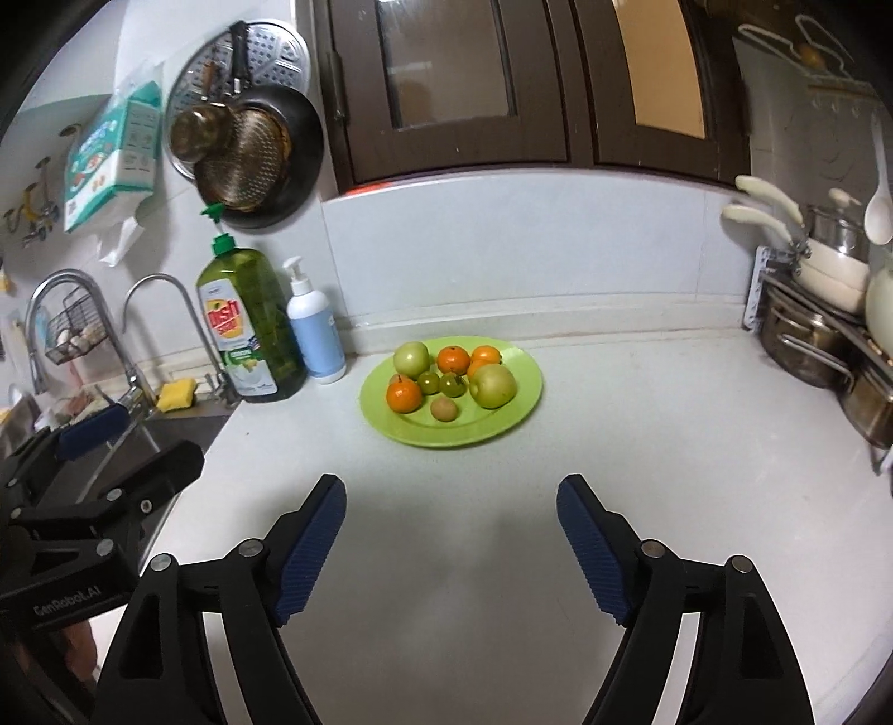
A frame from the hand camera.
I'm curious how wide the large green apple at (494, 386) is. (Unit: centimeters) 4.9
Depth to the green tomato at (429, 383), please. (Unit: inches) 16.3
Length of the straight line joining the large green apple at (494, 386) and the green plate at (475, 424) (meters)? 0.045
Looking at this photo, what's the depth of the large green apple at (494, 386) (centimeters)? 36.3
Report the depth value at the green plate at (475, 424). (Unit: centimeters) 36.1
